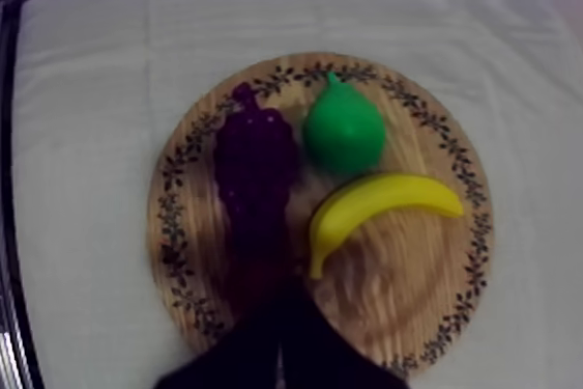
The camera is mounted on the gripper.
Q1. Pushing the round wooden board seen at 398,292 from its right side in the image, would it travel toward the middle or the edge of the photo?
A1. the middle

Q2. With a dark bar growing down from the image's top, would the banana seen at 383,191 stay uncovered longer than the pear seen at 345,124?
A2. yes

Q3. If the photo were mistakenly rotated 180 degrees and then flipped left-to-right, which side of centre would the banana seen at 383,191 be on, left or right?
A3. right

